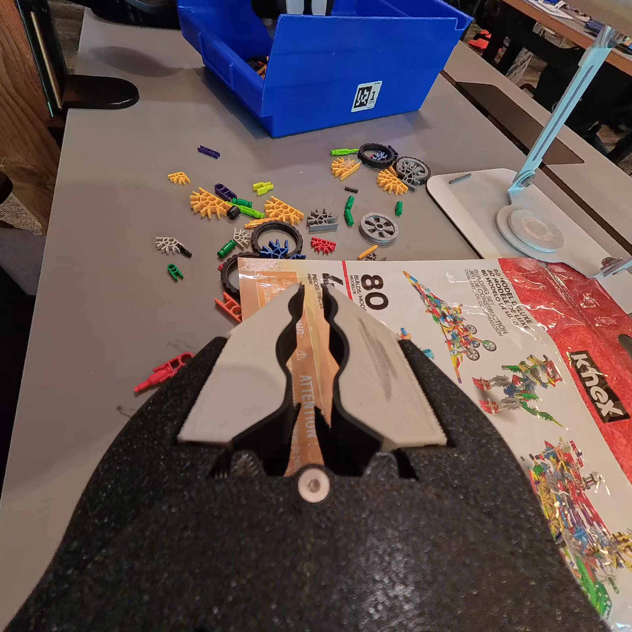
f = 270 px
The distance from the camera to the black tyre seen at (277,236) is 24 cm.
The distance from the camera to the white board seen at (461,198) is 31 cm.
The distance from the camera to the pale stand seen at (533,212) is 31 cm.
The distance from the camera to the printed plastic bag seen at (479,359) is 20 cm.
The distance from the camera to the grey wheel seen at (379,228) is 26 cm.
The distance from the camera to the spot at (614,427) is 19 cm.
